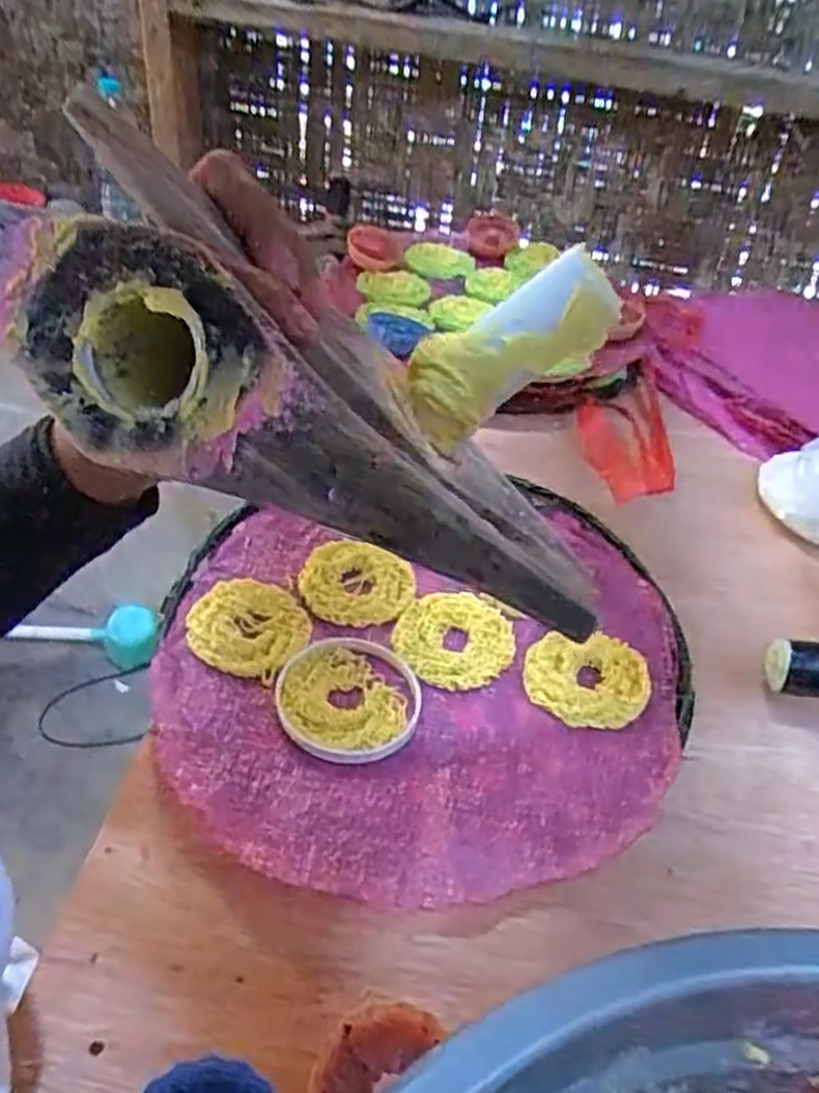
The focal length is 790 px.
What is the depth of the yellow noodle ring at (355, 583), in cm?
56.5
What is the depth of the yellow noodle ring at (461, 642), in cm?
53.5
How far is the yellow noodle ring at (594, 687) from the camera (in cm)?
51.9
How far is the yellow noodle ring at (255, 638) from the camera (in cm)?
53.0
